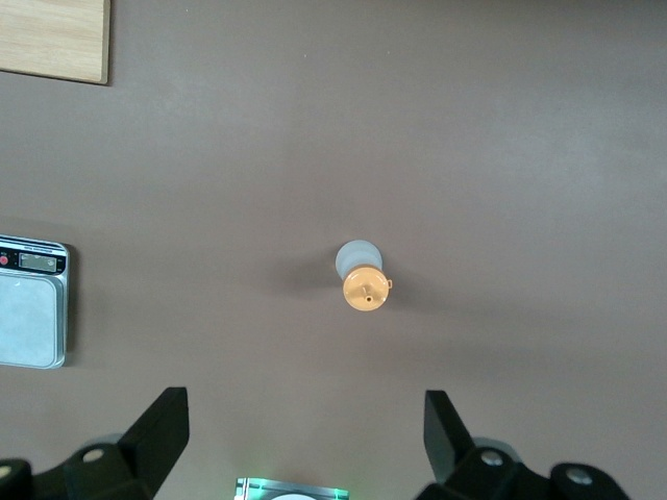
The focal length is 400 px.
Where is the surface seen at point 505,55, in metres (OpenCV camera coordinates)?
(0.243, -0.280, 0.572)

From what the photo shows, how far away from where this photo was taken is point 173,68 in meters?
0.574

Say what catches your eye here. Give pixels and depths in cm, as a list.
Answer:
- sauce bottle (362, 280): 46.5 cm

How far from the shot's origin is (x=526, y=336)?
2.127 ft

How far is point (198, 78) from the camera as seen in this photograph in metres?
0.576

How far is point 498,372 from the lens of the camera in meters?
0.660

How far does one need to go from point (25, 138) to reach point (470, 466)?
729 millimetres

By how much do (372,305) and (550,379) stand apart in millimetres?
399

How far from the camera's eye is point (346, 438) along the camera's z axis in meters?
0.681

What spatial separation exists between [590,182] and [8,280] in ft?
2.897

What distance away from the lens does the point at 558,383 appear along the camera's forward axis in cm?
66.4

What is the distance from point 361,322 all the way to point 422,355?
11.6cm

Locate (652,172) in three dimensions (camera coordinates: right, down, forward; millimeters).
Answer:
(478, -120, 602)

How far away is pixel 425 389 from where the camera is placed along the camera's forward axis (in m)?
0.665

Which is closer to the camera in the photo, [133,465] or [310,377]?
[133,465]

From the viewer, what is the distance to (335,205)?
610mm

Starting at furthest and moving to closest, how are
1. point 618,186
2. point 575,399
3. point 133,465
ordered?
1. point 575,399
2. point 618,186
3. point 133,465
